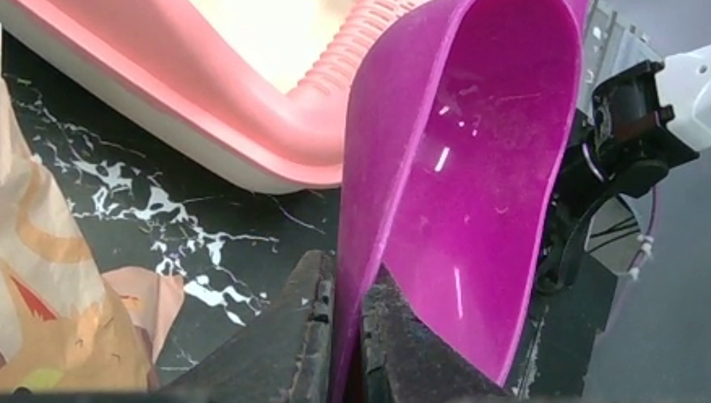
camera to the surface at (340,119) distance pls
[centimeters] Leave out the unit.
45.5
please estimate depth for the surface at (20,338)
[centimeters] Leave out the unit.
27.5
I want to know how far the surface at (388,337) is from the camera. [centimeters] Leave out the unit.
9.7
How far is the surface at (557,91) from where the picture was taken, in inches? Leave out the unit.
7.0
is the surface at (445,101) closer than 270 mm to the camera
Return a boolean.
True
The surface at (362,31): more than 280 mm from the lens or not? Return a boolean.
True
